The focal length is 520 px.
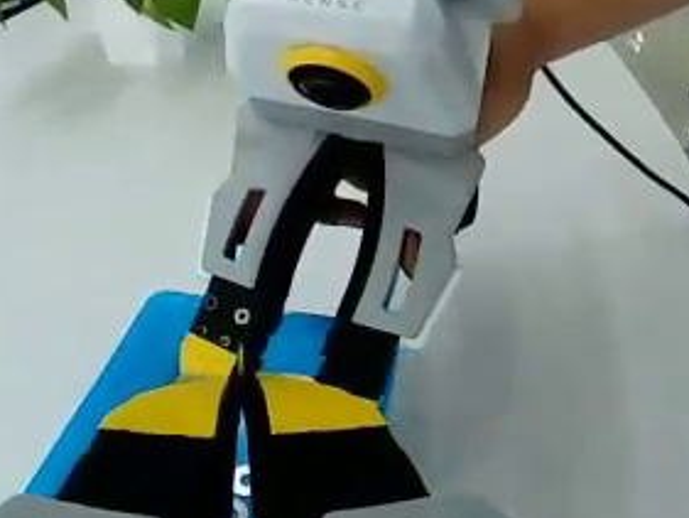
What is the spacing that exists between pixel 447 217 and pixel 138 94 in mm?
492

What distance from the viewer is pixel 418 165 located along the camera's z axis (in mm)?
167

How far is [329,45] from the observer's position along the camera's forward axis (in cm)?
11.4

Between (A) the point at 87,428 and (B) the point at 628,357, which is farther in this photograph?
(B) the point at 628,357

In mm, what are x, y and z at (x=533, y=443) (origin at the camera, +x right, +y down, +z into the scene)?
(96, 95, 238)

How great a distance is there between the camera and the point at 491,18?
0.432 feet

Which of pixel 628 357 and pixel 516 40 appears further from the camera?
pixel 628 357

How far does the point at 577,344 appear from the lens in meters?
0.28

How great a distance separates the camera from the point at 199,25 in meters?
0.72

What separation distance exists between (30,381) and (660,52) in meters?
3.27

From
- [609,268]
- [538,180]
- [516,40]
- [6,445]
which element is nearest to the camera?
[516,40]

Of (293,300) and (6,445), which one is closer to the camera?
(6,445)

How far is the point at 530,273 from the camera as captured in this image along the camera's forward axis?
32.1 centimetres

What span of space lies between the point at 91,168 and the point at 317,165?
335mm

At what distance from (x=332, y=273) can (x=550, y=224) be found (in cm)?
16.1

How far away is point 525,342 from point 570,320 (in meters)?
0.03

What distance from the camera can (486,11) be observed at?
128 mm

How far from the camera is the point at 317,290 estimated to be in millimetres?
320

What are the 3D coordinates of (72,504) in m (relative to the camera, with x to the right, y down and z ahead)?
(-0.035, 0.036, 0.059)

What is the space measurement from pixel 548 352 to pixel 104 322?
0.863 ft

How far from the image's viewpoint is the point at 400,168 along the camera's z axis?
168 millimetres

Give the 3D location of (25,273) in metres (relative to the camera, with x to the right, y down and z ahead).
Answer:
(-0.226, 0.020, 0.324)

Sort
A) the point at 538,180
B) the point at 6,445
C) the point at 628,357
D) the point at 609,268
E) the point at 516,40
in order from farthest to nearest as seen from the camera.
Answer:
the point at 538,180
the point at 609,268
the point at 628,357
the point at 6,445
the point at 516,40
